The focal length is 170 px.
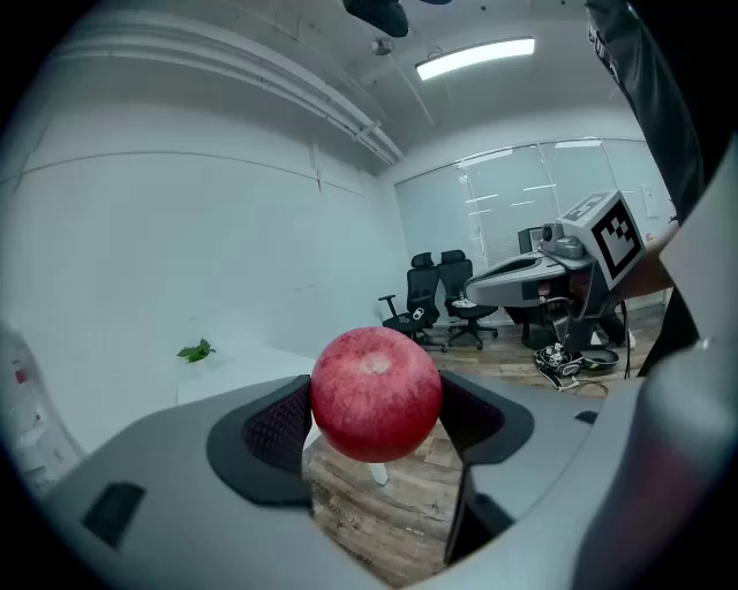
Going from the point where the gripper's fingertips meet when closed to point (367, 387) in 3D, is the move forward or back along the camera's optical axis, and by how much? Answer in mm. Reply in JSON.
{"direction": "back", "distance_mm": 51}

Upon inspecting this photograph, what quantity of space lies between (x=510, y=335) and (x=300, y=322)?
2321 millimetres

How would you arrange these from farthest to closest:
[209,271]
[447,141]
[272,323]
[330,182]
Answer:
[447,141]
[330,182]
[272,323]
[209,271]

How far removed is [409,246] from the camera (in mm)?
2548

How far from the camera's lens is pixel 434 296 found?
6.067ft

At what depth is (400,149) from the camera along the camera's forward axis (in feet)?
7.122

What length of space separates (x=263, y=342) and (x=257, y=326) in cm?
11.7

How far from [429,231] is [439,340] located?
152.4 cm

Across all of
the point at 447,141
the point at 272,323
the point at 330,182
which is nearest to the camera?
the point at 272,323

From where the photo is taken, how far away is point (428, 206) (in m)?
2.245

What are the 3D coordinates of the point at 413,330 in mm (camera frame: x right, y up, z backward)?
(419, -339, -1665)

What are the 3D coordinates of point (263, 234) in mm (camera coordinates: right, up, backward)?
(-763, 438, -1090)

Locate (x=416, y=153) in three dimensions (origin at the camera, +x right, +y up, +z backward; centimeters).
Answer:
(67.2, 207.3, -208.0)

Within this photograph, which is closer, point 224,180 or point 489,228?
point 224,180

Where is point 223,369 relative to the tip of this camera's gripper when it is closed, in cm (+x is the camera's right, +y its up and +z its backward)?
(-80.4, -34.5, -62.3)

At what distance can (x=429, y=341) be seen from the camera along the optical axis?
1.951 meters

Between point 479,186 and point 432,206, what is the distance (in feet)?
2.229

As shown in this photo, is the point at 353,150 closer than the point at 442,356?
No

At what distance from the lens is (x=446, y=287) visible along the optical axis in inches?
83.08

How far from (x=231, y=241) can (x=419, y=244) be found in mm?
2272

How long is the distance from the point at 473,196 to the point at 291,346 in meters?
2.647

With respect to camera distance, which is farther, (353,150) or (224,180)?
(353,150)

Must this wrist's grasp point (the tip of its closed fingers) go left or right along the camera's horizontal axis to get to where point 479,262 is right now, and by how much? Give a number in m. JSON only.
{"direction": "right", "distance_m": 1.436}

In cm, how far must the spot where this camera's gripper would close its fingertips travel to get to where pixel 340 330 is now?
160.4

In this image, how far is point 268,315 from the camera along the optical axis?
1100 mm

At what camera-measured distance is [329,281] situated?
1.591 m

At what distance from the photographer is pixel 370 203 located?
2.281 m
